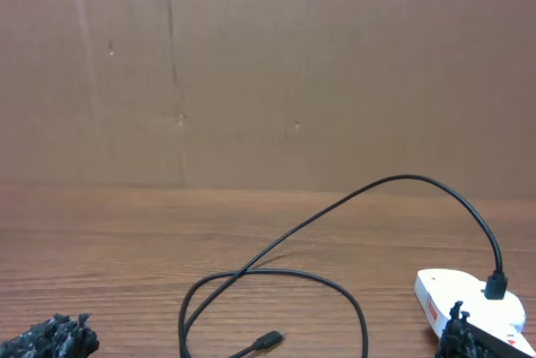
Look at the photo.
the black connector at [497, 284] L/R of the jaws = right
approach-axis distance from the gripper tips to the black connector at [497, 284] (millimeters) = 165
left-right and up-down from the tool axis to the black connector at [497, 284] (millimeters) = right by 184 / down by 108
